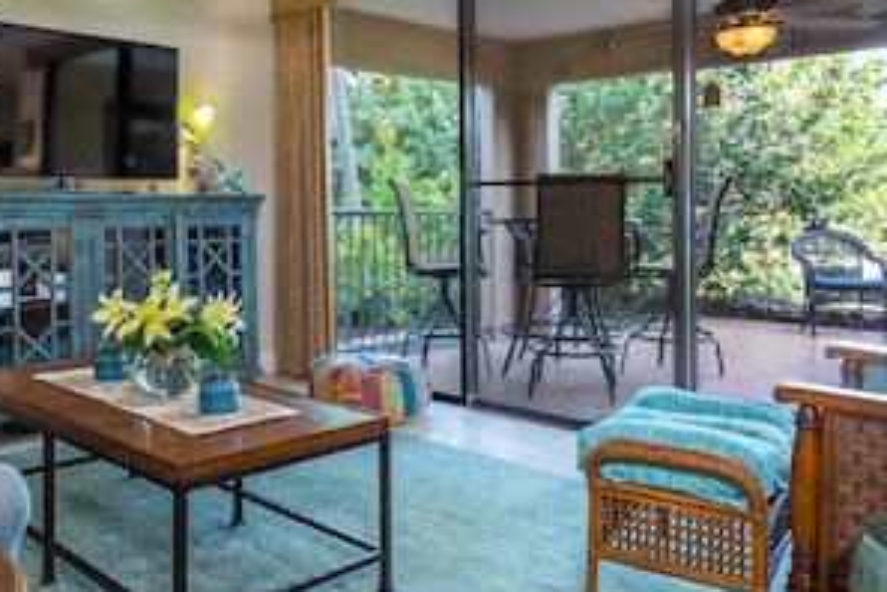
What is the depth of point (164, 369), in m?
2.330
